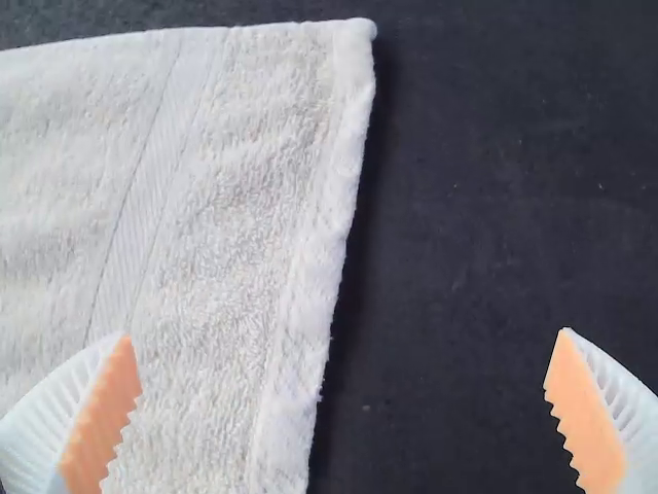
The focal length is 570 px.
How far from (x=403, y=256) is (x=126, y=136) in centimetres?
12.0

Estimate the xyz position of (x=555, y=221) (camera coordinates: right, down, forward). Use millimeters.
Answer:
(75, -13, 182)

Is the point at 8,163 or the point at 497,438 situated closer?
the point at 497,438

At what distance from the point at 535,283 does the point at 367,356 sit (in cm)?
6.0

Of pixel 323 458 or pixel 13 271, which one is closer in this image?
pixel 323 458

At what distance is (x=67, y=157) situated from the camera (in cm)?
21.2

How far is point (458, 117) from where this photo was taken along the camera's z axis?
0.199 metres

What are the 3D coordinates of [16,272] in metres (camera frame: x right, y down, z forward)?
(-0.131, 0.005, 0.197)

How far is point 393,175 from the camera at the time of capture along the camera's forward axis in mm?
194

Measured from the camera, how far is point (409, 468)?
161 mm

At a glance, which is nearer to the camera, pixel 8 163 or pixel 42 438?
pixel 42 438

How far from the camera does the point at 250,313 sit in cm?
17.9

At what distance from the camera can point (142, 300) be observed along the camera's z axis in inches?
7.25

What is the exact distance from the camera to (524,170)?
0.190 m

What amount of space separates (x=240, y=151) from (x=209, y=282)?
49mm

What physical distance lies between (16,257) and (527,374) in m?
0.197

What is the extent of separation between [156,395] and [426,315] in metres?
0.091

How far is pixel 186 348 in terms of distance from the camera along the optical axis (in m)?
0.177

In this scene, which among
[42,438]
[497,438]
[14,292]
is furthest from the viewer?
[14,292]

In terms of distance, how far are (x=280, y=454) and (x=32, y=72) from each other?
219 millimetres

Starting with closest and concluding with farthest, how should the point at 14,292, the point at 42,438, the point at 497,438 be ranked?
1. the point at 42,438
2. the point at 497,438
3. the point at 14,292

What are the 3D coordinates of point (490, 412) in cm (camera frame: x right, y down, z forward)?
(4.7, 4.7, 16.4)

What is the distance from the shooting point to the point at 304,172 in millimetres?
193
